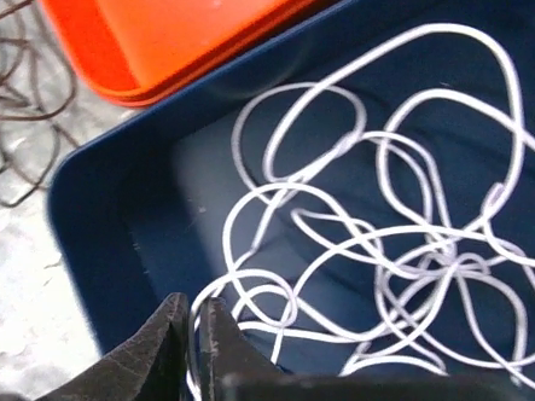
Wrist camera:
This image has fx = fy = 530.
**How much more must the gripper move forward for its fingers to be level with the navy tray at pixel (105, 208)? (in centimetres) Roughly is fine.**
~7 centimetres

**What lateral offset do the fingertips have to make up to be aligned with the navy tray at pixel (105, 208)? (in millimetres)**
left 40 millimetres

